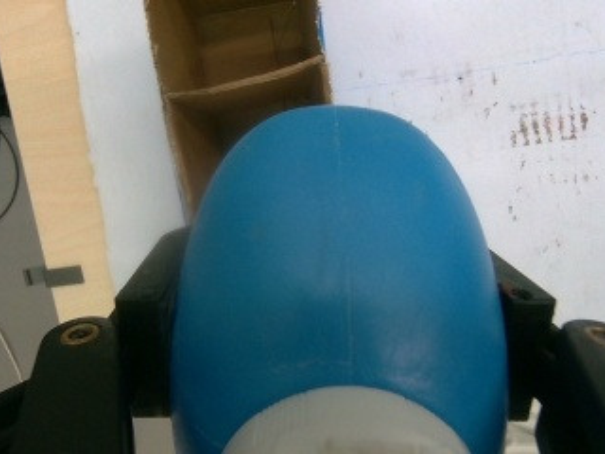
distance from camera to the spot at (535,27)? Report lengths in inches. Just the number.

15.7

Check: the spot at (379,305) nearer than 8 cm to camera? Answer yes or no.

yes

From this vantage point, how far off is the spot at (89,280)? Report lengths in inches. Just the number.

17.8

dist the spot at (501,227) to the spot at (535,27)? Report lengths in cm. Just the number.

19.1

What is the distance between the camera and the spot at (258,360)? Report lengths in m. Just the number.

0.063

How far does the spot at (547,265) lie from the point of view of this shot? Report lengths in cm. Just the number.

43.3

